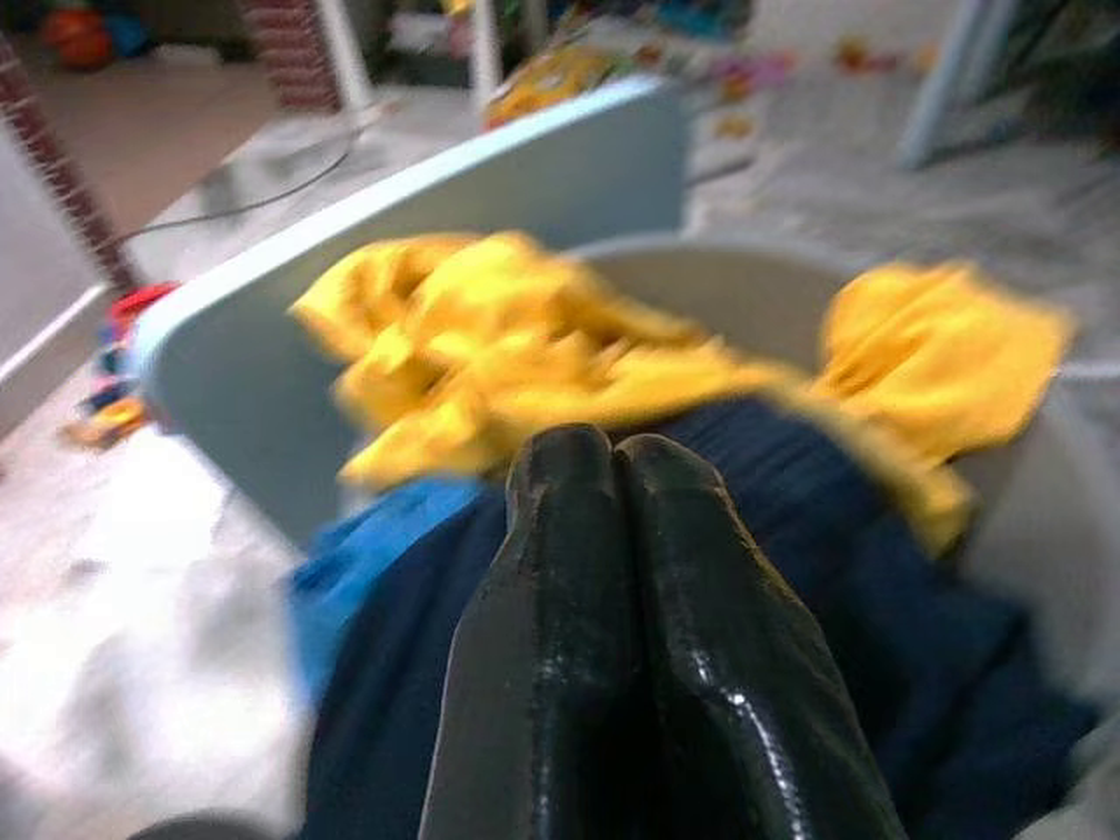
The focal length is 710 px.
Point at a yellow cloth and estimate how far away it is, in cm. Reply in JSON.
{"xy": [476, 342], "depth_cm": 27.1}
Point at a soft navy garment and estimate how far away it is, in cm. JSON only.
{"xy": [970, 734], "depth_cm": 18.8}
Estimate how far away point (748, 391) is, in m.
0.250
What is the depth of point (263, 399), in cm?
33.3
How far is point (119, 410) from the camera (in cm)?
112.9
